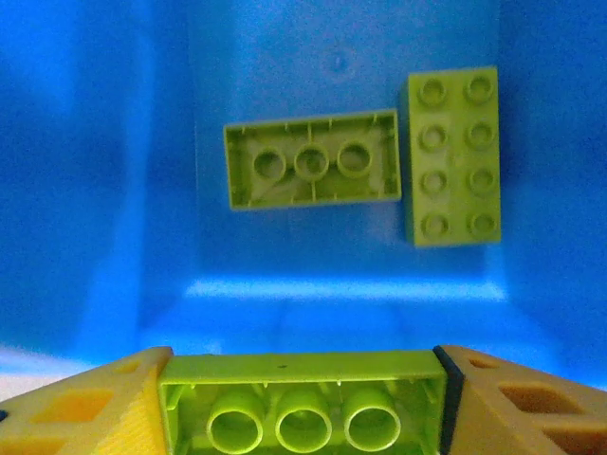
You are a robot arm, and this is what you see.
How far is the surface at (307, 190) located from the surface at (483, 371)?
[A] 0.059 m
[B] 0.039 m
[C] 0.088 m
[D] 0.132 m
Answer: [C]
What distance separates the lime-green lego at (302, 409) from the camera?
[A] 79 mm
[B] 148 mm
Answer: [A]
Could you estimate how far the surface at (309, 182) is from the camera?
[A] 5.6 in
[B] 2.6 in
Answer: [A]
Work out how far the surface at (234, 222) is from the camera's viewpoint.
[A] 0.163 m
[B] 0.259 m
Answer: [A]
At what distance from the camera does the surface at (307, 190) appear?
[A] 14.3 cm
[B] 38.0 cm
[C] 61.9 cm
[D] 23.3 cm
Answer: [A]
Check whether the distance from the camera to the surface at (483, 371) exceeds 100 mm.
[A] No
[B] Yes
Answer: [A]
